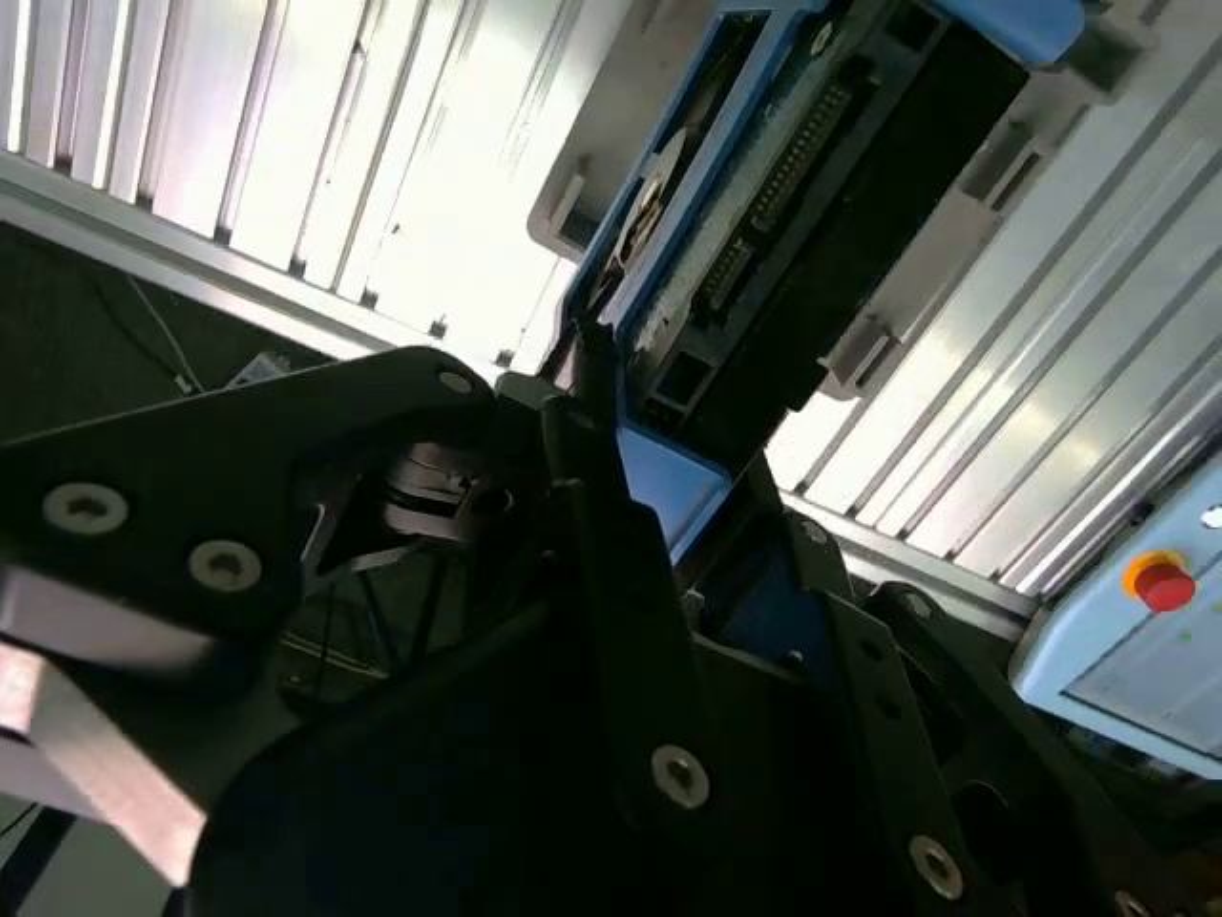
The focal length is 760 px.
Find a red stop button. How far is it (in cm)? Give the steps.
Position in the image: (1165, 587)
Endpoints: (1146, 604), (1181, 569)
Size in the image = √((1181 − 1146)² + (604 − 569)²) = 49 px
Actual size ≈ 2.8 cm
Depth = focal length × actual size / size in the image = 760 × 2.8 / 49 = 43.4 cm
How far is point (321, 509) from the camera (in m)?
0.093
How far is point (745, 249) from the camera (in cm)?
10.9
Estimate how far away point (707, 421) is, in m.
0.119
